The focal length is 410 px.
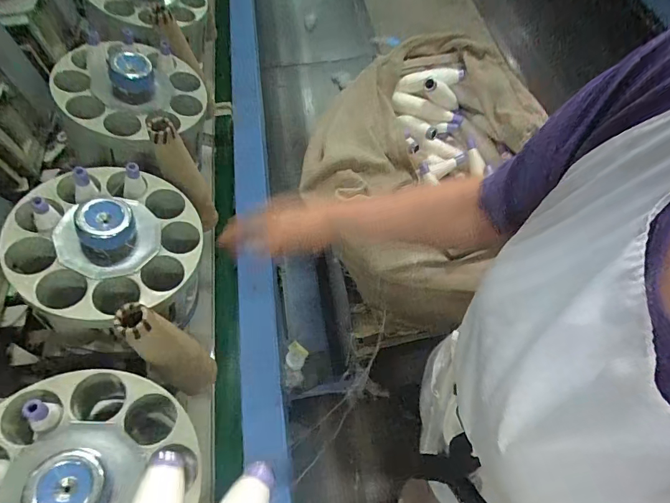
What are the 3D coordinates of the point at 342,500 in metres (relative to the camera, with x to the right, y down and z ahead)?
(0.020, 0.652, 1.068)

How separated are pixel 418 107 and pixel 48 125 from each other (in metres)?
0.770

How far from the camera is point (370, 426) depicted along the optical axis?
44.76 inches

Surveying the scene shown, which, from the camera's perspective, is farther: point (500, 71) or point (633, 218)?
point (500, 71)

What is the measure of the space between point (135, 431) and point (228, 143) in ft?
3.668

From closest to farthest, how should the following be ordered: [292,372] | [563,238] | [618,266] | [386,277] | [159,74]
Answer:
[618,266] → [563,238] → [386,277] → [159,74] → [292,372]

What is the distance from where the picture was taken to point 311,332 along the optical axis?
3.694 ft

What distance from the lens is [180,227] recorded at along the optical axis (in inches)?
24.75

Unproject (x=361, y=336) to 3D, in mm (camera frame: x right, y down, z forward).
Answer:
(49, 158, 759)

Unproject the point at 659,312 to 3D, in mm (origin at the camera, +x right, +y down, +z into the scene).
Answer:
(158, 30, 199)

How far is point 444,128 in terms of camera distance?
32.19 inches

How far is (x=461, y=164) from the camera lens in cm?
81.9

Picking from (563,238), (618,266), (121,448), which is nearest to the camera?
(618,266)

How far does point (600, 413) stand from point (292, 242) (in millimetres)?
361

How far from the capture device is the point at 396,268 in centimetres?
63.7

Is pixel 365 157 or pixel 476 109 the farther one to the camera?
pixel 476 109

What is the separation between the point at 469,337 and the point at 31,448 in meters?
0.459

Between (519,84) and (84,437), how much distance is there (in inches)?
34.40

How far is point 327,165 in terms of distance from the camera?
27.17 inches

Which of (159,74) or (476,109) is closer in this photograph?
(159,74)

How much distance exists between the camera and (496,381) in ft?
0.892

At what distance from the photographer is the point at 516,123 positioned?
76.2 cm

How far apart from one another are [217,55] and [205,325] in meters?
1.015
